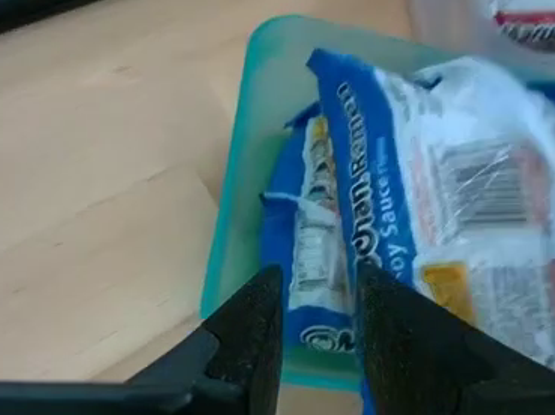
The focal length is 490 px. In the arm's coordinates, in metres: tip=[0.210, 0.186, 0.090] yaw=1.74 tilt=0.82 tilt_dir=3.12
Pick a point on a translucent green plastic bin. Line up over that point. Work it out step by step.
Translucent green plastic bin: pixel (230, 224)
Going straight down, the gripper lands at: (248, 348)
Offset right in the image ≈ -0.011 m
Offset up in the image ≈ 0.049 m
Image right, in the arm's axes = (cos(yaw), sin(yaw)) = (cos(1.74), sin(1.74)) = (-0.168, 0.986)
Image up, in the arm's axes = (-sin(yaw), cos(yaw)) = (-0.986, -0.168)
Move = offset right · image right + offset up · image up = -0.011 · (-0.168, 0.986) + 0.049 · (-0.986, -0.168) = (-0.046, -0.019) m
New position = tip + move = (0.210, 0.186) + (-0.046, -0.019) = (0.164, 0.167) m
Length of the move = √((-0.046)² + (-0.019)²) = 0.050 m
Already lined up (within 0.02 m)? 0.050 ≥ 0.02, so no
